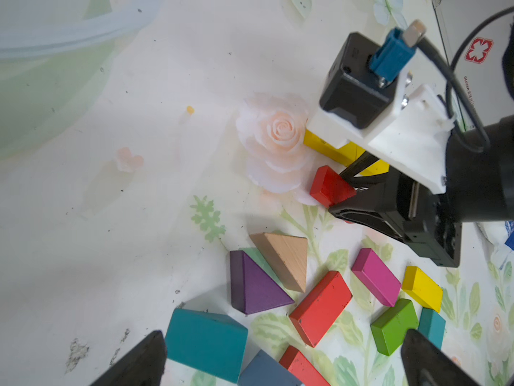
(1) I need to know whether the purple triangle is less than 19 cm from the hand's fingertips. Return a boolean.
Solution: true
